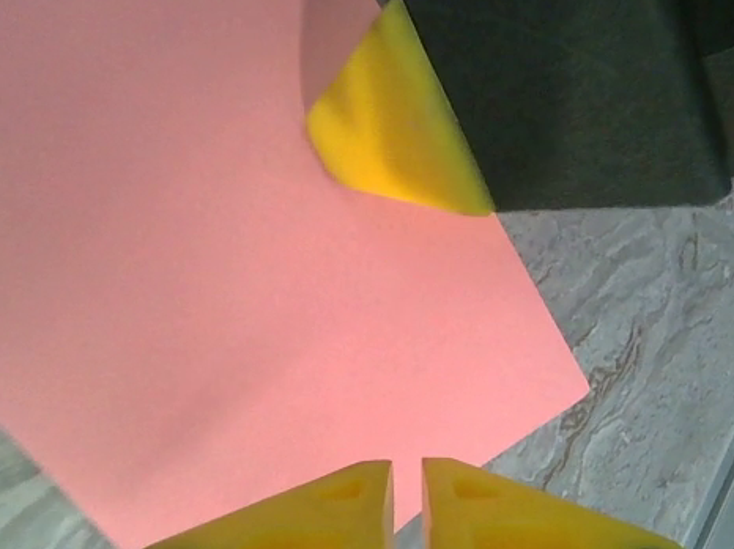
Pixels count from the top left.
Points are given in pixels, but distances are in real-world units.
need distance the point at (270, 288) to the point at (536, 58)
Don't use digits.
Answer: Three inches
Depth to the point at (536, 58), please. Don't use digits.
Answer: Three inches
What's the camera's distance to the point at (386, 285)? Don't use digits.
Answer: Six inches
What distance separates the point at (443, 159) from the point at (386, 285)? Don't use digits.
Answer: Two inches
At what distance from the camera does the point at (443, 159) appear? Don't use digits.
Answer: Four inches
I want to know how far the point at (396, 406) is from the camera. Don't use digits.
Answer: Six inches
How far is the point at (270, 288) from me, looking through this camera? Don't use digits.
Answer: Five inches
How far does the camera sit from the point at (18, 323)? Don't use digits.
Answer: Four inches
